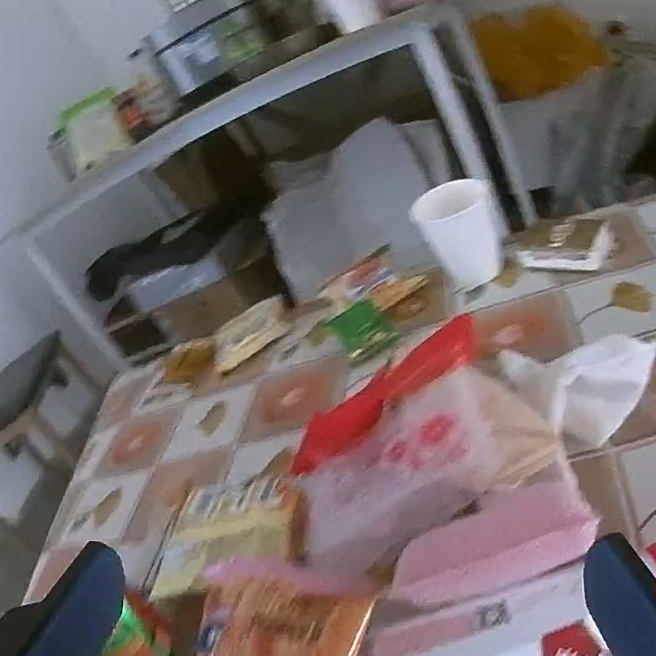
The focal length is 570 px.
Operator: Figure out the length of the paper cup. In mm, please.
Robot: 101 mm.
